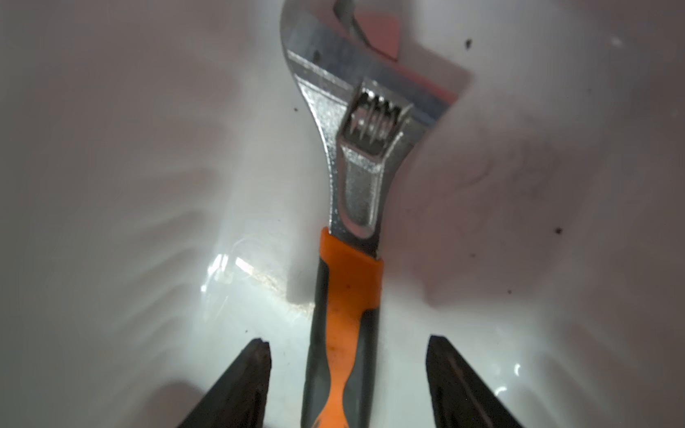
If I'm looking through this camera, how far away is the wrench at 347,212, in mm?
The camera is 96 millimeters from the wrench at 347,212.
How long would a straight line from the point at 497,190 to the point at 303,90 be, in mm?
roughly 76 millimeters
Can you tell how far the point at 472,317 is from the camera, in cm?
It's 11.7 centimeters away.
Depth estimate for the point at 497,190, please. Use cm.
9.9 centimeters.
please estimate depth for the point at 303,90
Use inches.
3.4 inches or so.
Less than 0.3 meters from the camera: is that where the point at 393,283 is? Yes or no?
Yes
